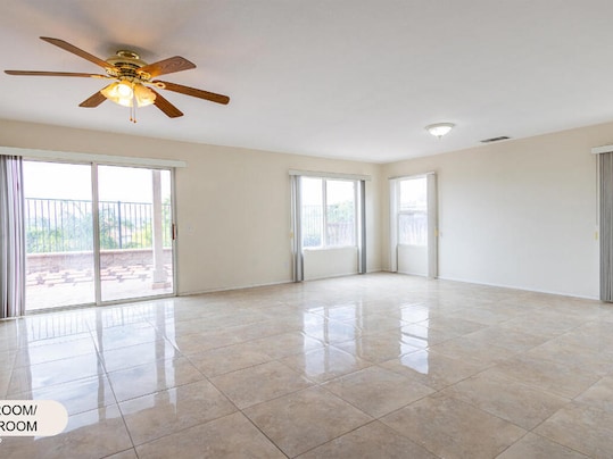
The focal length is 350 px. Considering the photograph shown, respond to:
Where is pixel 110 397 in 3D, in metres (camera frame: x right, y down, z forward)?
(-1.40, 1.20, 2.45)

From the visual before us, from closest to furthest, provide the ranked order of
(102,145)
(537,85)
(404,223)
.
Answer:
(537,85) < (102,145) < (404,223)

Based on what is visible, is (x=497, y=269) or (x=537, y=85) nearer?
(x=537, y=85)

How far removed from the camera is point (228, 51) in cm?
277

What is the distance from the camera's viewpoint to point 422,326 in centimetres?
408

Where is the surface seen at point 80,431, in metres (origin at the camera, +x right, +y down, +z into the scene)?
(-1.36, 1.21, 2.05)

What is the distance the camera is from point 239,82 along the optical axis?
3.39 meters

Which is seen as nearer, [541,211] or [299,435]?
[299,435]

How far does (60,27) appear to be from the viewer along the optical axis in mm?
2355

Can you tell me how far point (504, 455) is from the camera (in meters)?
1.92

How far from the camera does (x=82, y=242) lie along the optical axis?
16.1ft

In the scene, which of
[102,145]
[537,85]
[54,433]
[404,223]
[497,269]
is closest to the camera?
[54,433]

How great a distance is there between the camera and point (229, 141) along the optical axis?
5.81 meters

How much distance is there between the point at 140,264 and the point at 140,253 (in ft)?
0.55

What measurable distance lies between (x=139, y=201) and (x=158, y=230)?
0.53m

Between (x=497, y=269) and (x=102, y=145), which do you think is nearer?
(x=102, y=145)

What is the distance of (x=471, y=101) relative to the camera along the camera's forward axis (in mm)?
4117

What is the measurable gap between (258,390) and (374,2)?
8.96ft

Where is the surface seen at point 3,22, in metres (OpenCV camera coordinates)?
(-2.02, -1.39, 2.26)

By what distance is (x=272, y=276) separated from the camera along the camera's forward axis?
6745mm

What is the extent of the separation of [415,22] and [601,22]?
129cm

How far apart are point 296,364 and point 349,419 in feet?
2.92

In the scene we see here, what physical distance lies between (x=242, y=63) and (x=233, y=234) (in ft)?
12.1
